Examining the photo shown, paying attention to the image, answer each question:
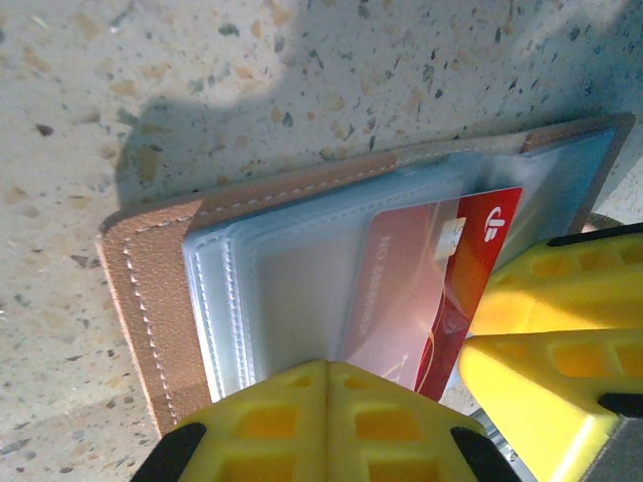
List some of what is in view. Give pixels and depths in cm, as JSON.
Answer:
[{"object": "salmon-pink card holder", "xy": [152, 292], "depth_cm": 6.6}, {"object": "speckled tabletop", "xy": [302, 81], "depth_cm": 6.6}]

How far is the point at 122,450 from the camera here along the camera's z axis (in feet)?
0.286

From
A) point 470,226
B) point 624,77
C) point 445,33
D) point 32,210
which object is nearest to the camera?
point 32,210

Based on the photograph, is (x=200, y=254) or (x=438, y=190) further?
(x=438, y=190)

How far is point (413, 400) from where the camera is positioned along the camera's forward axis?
0.234ft

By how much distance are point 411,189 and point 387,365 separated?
0.177 feet

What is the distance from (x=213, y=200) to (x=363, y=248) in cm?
3.2

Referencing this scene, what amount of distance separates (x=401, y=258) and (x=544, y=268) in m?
0.066

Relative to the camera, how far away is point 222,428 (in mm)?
63

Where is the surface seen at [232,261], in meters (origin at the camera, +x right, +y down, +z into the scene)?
(-0.015, 0.004, 0.067)

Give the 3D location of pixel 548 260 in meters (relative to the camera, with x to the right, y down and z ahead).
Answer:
(0.074, 0.007, 0.127)

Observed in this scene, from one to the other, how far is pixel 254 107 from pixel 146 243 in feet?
0.092

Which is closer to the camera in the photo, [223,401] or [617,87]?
[223,401]

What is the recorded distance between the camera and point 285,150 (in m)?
0.071

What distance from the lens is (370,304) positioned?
0.092 meters

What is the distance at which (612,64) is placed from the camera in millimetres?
117

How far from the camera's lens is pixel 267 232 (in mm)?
67

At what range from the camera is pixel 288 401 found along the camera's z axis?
71 mm
